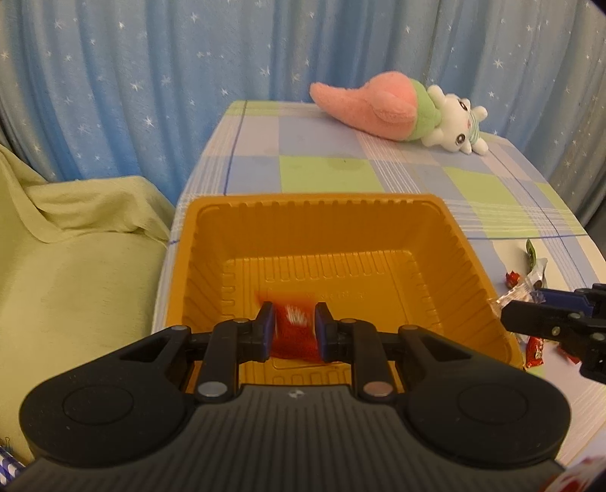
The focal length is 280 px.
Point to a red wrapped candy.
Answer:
(293, 333)

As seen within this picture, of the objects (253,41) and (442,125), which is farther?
(253,41)

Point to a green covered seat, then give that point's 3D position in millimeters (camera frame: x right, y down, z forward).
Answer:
[75, 265], at (-656, 76, 652)

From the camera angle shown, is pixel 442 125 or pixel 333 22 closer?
pixel 442 125

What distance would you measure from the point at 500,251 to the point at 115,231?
0.961m

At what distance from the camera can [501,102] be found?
60.6 cm

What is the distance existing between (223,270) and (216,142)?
0.902ft

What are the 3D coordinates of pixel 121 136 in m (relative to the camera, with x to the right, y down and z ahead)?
(-0.547, -0.325, 0.717)

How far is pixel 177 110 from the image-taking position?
671 mm

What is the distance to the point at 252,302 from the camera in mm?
267

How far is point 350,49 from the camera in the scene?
0.615 metres

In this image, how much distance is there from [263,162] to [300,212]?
181mm

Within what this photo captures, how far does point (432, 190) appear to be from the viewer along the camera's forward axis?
412 millimetres

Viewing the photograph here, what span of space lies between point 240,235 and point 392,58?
586mm

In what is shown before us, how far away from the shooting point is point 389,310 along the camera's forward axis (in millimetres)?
268

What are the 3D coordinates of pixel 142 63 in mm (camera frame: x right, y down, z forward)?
(-385, -445, 529)

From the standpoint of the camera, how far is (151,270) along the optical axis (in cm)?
68.6

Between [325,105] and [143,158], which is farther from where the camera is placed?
[143,158]

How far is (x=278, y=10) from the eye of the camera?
490 mm

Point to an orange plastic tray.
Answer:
[310, 198]
